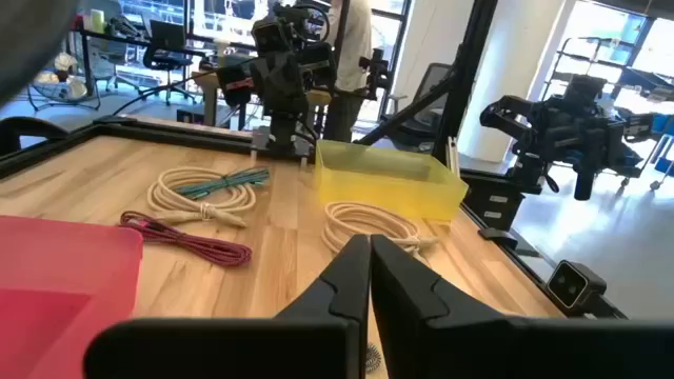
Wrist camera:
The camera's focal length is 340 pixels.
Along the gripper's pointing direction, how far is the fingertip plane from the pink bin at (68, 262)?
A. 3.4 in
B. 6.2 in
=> B.
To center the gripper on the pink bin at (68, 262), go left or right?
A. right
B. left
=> B.
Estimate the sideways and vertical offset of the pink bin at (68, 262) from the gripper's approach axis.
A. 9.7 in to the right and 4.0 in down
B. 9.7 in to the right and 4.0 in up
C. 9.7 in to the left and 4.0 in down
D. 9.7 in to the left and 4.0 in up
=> C.
